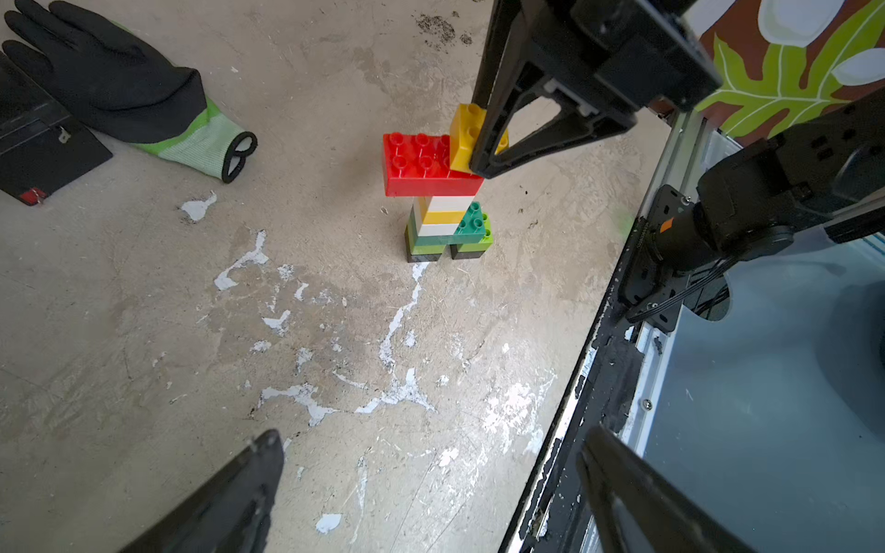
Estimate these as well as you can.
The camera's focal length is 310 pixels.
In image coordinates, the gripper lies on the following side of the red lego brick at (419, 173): right.
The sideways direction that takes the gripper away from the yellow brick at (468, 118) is left.
